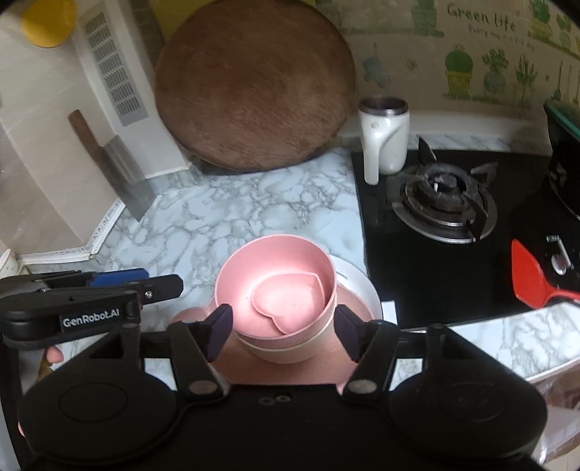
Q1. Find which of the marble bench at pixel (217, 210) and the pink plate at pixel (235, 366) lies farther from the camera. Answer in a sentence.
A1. Of the marble bench at pixel (217, 210) and the pink plate at pixel (235, 366), the more distant from the viewpoint is the marble bench.

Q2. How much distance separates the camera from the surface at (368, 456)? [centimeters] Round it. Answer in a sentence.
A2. The distance from the camera to the surface at (368, 456) is 4 cm.

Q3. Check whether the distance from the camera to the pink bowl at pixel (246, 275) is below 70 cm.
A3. Yes

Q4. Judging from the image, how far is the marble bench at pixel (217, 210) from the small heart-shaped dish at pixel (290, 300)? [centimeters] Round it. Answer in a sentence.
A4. The estimated distance from the small heart-shaped dish at pixel (290, 300) to the marble bench at pixel (217, 210) is 31 cm.

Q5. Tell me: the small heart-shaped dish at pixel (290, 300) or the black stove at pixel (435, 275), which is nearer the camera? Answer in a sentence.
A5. Between the small heart-shaped dish at pixel (290, 300) and the black stove at pixel (435, 275), the one that comes first in depth is the small heart-shaped dish.

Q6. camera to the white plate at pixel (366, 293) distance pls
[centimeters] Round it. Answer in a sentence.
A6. Measured from the camera, the white plate at pixel (366, 293) is 30 cm away.

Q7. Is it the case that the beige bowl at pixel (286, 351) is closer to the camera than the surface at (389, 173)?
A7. Yes

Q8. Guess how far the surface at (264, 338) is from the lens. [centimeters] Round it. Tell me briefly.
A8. The surface at (264, 338) is at a depth of 21 cm.

